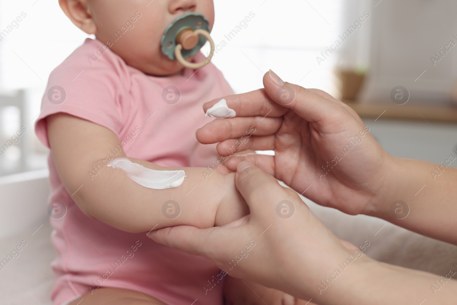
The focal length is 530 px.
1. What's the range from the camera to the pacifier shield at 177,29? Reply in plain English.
The estimated depth of the pacifier shield at 177,29 from the camera is 40 centimetres.
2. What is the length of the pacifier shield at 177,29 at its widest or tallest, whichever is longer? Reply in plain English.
End to end, the pacifier shield at 177,29 spans about 4 centimetres.
